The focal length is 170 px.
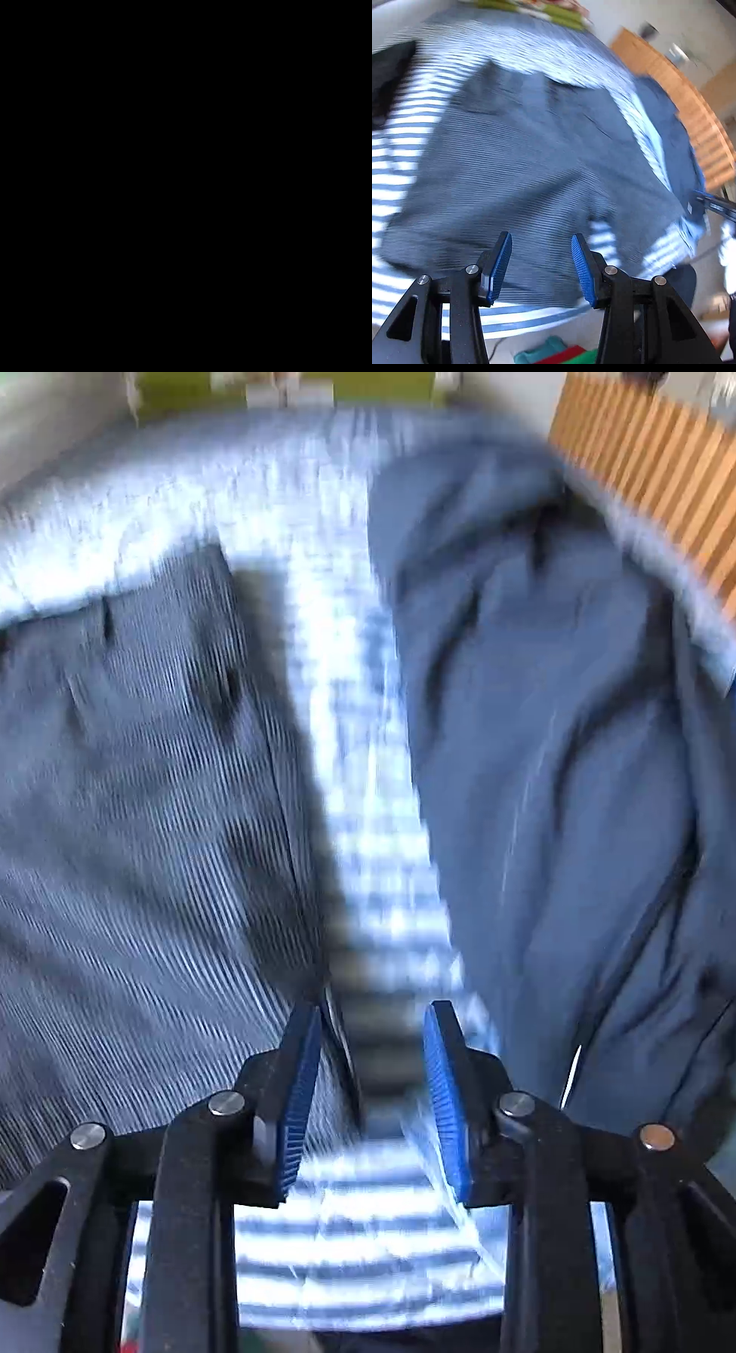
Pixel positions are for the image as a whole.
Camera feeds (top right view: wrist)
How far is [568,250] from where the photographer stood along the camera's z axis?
20.6 centimetres

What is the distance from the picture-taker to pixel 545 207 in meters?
0.217

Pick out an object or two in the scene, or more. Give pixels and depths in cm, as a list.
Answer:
- grey pinstriped folded pants [518, 156]: 23.5 cm

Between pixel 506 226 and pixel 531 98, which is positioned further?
pixel 531 98

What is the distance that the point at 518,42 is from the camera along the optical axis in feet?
1.414

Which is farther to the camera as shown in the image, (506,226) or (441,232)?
(506,226)

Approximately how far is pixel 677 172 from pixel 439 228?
1.712 ft

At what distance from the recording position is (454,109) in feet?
0.741

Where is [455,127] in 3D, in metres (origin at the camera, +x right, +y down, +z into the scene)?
(-0.142, -0.082, 0.214)

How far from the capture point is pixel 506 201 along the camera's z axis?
20.0 centimetres

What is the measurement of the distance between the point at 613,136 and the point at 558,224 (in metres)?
0.249

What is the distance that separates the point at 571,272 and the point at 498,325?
0.365ft

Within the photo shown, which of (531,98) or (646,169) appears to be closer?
(531,98)

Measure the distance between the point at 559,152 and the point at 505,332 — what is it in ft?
0.845

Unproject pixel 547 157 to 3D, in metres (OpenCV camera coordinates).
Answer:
(-0.009, -0.036, 0.254)

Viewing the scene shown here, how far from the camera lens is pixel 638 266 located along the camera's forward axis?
9.52 inches

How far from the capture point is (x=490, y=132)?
0.771 ft

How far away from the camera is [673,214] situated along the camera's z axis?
343 millimetres
